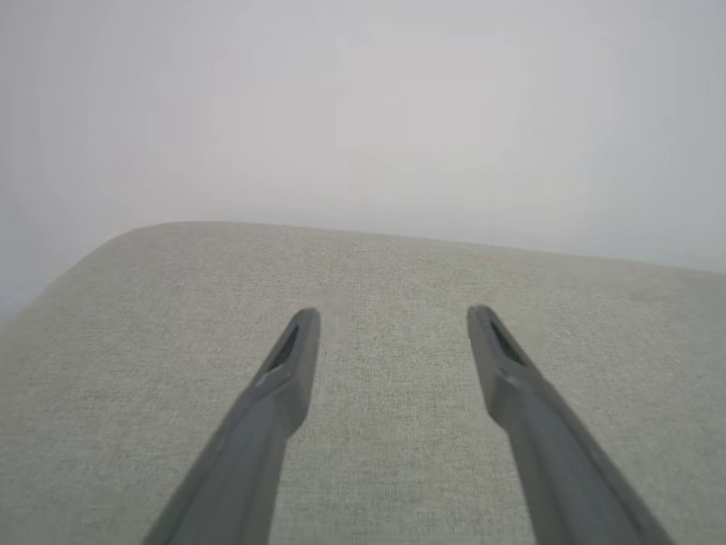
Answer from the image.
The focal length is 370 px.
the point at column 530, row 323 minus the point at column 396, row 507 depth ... 10 centimeters
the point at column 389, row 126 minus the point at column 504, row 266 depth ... 17 centimeters
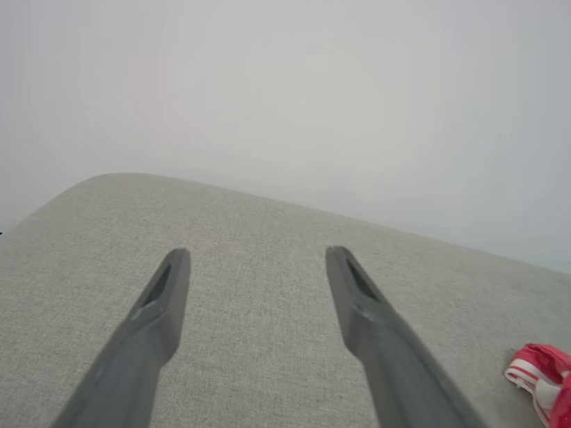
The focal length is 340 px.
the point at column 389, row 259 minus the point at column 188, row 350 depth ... 13 centimeters
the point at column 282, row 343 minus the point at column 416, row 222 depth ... -42 centimeters
